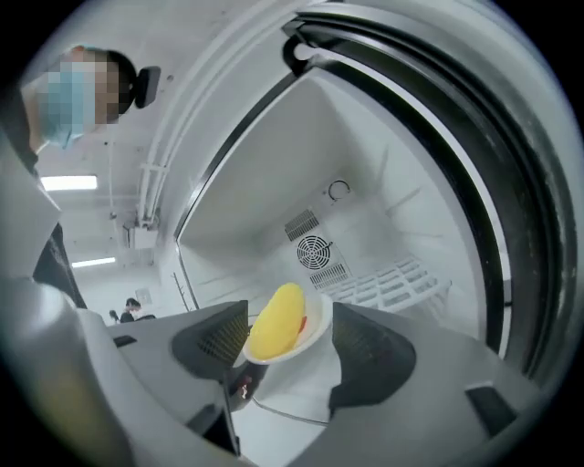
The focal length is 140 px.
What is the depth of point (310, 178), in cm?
26.8
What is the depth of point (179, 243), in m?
0.256
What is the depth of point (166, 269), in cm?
261.2
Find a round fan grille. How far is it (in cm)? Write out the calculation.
Pixel: (313, 248)
Edges: (312, 268), (314, 235)
Span in pixels = sqrt((314 - 312)^2 + (268 - 235)^2) = 33 px
Physical span: about 7.8 cm
Distance from the camera = focal length * physical span / span in pixels = 140 * 7.8 / 33 = 33.1 cm
